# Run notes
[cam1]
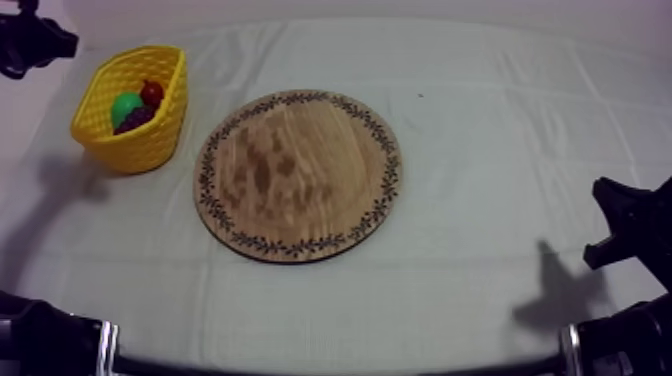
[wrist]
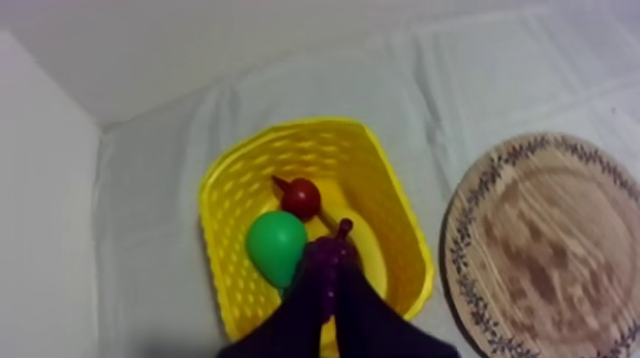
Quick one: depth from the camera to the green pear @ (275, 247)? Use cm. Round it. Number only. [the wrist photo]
38

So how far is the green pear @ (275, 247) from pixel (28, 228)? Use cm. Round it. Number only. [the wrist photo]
32

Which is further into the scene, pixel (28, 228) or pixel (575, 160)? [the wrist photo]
pixel (575, 160)

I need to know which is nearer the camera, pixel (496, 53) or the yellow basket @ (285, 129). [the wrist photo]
yellow basket @ (285, 129)

